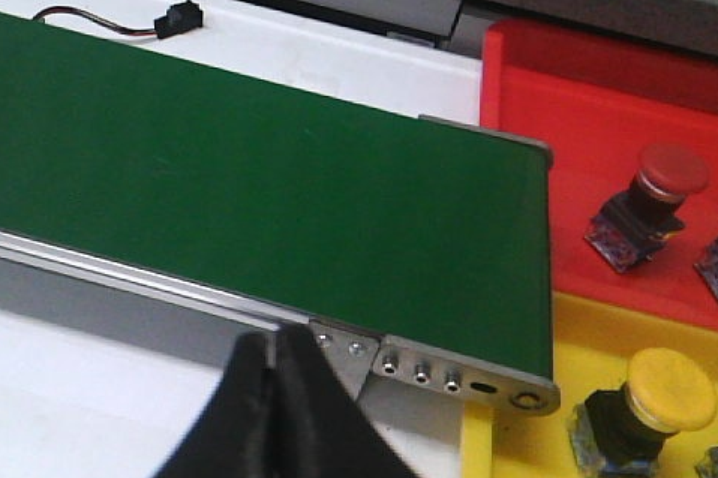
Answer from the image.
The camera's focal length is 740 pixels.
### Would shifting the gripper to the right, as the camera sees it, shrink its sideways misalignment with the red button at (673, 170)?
yes

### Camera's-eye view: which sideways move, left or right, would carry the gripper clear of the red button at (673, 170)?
left

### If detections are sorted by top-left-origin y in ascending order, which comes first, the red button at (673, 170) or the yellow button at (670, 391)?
the red button

